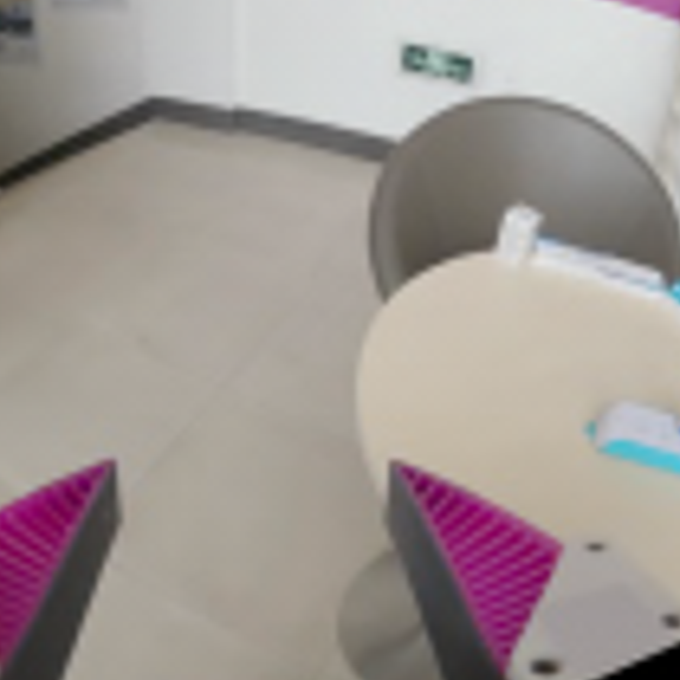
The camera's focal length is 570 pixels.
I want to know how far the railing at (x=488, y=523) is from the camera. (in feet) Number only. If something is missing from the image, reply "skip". skip
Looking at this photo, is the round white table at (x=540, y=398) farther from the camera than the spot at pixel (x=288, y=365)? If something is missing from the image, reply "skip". Nope
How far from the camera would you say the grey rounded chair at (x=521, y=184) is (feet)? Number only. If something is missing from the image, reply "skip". 4.5
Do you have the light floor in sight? Yep
